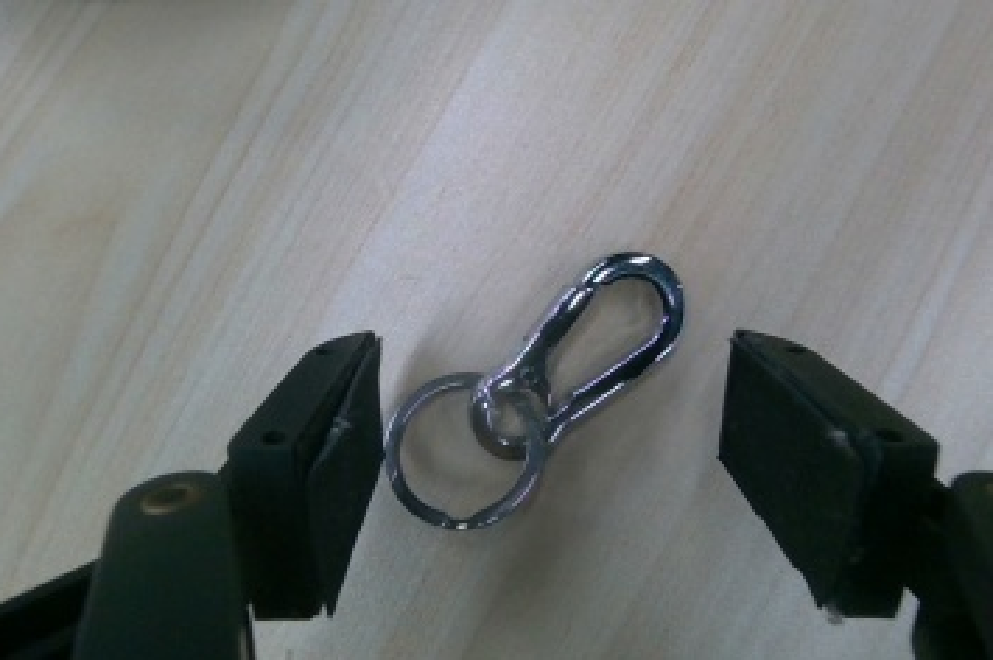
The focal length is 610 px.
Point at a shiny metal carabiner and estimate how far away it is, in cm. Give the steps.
Location: (518, 384)
Opposite edges: (479, 436), (673, 275)
Apparent size = √((673 − 479)² + (436 − 275)²) = 252 px
Actual size ≈ 5.0 cm
Distance from the camera = focal length × actual size / apparent size = 610 × 5.0 / 252 = 12.1 cm
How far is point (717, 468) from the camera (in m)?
0.122
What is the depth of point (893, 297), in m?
0.122
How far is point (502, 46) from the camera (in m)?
0.126
